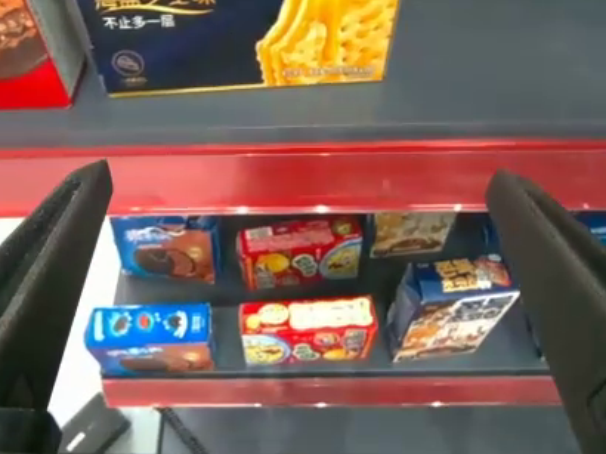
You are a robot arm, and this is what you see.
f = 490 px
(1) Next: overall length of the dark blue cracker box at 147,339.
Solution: It's about 13.0 centimetres long.
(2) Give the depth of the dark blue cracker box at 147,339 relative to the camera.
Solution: I'd say 49.7 centimetres.
